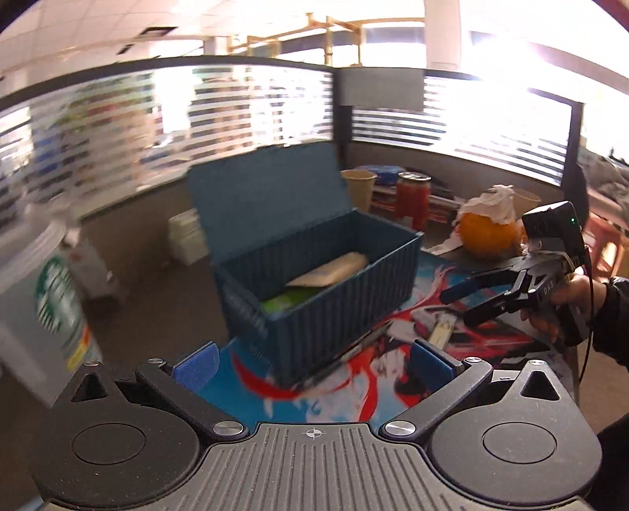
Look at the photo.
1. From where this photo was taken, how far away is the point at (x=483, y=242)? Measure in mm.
431
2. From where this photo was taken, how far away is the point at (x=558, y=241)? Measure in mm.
245
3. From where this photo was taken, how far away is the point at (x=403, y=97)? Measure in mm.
638
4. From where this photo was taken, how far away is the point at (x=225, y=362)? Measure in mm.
293
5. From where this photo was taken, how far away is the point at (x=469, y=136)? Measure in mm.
595
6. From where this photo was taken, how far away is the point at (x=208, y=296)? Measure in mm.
397
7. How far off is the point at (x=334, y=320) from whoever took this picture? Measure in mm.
271
